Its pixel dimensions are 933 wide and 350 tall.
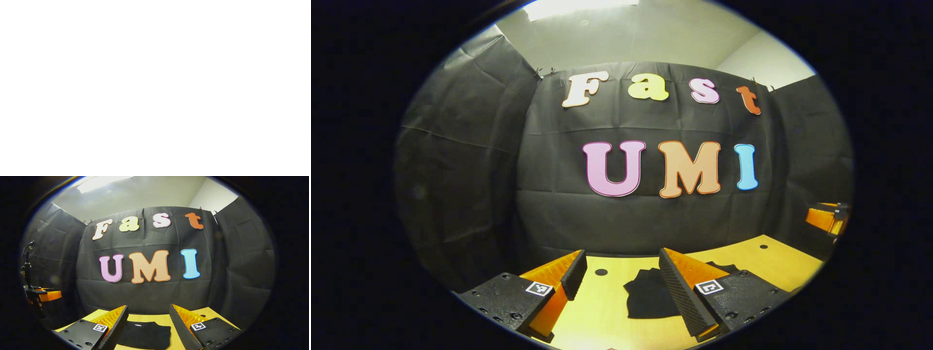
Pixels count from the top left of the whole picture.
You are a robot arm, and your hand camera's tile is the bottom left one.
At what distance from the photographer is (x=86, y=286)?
0.754 meters

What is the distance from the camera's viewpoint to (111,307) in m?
0.705

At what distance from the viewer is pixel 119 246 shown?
0.792 m

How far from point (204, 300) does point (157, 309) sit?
492 millimetres

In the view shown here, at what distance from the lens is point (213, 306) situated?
2.364ft

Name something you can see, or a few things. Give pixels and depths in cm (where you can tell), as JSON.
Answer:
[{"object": "table", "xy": [212, 312], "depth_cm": 56.7}, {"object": "garment", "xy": [145, 335]}, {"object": "pale ceiling", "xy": [137, 194]}]

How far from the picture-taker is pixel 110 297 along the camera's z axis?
723 millimetres

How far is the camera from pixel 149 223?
0.868 meters

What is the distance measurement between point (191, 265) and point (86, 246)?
1.226 metres

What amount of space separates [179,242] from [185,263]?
24.3 cm

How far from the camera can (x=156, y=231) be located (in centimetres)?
84.8

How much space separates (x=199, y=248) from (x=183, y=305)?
26.14 inches

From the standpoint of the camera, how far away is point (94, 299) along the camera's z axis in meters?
0.731

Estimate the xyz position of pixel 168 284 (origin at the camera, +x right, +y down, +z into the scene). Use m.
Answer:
(0.127, 0.214, 0.742)

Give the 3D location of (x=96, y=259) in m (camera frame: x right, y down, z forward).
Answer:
(-0.621, -0.066, 0.799)
